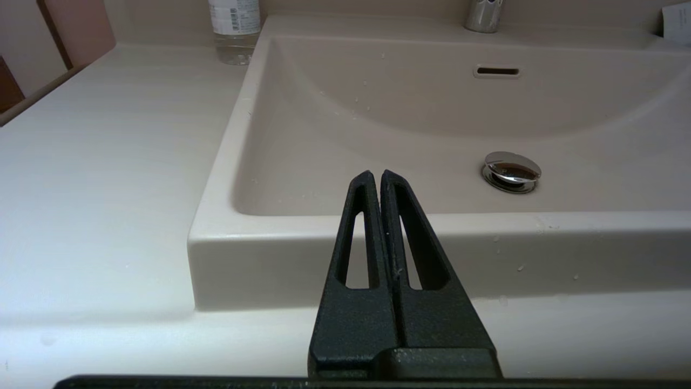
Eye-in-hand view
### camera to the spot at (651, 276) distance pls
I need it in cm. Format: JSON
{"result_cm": 20.5}

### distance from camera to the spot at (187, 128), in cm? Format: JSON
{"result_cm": 34.9}

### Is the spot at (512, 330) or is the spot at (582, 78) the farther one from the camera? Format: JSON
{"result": "spot at (582, 78)"}

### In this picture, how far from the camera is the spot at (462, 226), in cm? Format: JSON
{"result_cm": 17.4}

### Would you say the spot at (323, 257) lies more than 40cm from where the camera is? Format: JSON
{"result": false}

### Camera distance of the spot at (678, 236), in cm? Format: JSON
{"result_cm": 18.8}

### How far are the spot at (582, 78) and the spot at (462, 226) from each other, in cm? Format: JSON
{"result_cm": 44.1}

